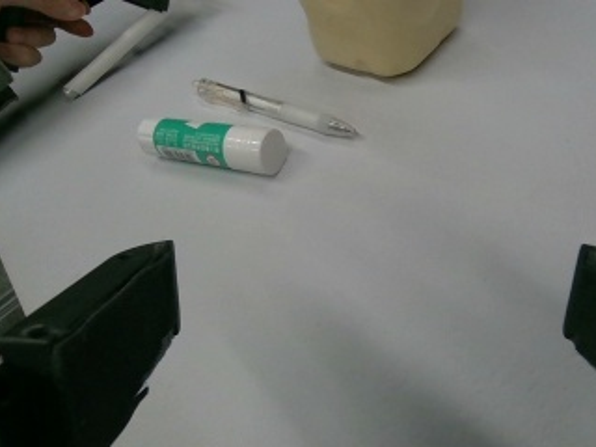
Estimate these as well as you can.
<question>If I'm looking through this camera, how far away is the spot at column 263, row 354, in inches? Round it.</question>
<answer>7 in</answer>
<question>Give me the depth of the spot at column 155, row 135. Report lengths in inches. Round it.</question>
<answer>10 in</answer>
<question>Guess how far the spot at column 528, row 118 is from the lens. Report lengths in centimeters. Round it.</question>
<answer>20 cm</answer>
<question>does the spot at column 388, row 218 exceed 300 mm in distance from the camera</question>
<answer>no</answer>
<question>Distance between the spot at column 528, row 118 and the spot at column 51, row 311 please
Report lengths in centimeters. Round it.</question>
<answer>22 cm</answer>
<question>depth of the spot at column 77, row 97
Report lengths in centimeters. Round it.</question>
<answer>37 cm</answer>
